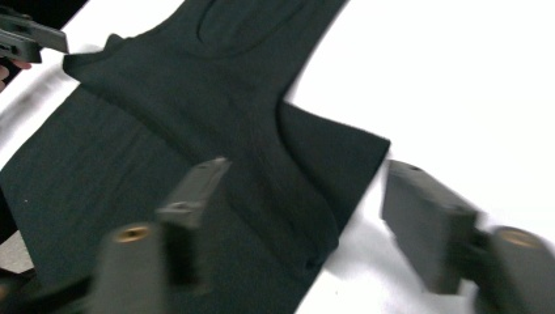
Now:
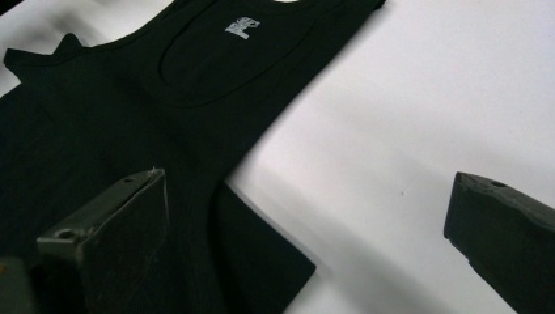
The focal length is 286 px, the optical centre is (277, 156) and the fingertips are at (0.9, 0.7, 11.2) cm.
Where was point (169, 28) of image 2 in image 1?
[198, 4]
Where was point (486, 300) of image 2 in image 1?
out of view
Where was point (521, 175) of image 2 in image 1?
out of view
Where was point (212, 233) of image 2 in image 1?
[282, 139]
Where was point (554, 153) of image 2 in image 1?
out of view
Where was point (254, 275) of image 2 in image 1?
[331, 161]
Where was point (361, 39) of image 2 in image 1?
out of view
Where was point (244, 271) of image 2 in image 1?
[320, 161]
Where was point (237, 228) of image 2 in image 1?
[304, 129]
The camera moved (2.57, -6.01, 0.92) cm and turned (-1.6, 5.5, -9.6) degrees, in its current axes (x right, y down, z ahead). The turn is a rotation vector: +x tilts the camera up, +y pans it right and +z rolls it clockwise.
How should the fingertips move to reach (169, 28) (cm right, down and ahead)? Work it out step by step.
In image 1: (198, 4)
Lens distortion: small
Corrected for the turn = (198, 4) rotated by (1.6, -5.5, 9.6) degrees = (195, -25)
Shift in y = -25 - 28 = -53 px
Pixels from centre = -25 - 156 = -181 px
Depth = (focal length · move down - pixels from centre · move ahead) / shift = (286 · (-6.01) - (-181) · 0.92) / (-53) = (-1718.86 - (-166.52)) / (-53) = -1552.34 / (-53) = 29.3 cm
Right of the camera ≈ -11.1 cm
Down from the camera ≈ -13.3 cm
Offset = (right, down, depth) - fingertips = (-11.1, -13.3, 29.3) - (0.9, 0.7, 11.2) = (-12.0, -14.0, 18.1) cm
Between the fingers? no
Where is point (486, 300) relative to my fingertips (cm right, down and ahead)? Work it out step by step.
In image 1: out of view, so can't triangulate
Estimated depth ≈ 12.1 cm
Right of the camera ≈ 9.0 cm
Down from the camera ≈ 6.1 cm
Offset = (right, down, depth) - fingertips = (9.0, 6.1, 12.1) - (0.9, 0.7, 11.2) = (8.1, 5.4, 0.9) cm
Between the fingers? no
